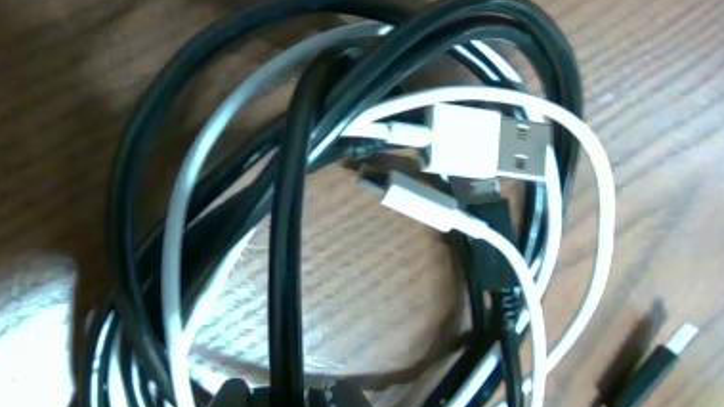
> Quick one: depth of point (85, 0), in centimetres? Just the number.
10.2
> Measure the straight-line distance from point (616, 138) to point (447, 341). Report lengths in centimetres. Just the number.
8.2
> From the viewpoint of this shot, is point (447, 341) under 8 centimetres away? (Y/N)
N
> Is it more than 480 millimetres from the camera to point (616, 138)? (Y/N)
N
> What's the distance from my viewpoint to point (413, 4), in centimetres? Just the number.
14.4
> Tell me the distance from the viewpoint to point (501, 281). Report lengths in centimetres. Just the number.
16.7
